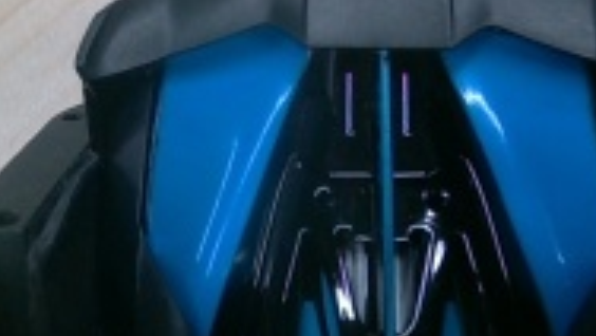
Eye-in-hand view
[INFO] the surface at (277, 74) range from camera: 7 centimetres
[INFO] depth at the surface at (543, 11): 7 centimetres
[INFO] the surface at (543, 11) ↔ the surface at (255, 305) distance: 4 centimetres
[INFO] closer to viewer the surface at (233, 271) vs the surface at (45, 74): the surface at (233, 271)
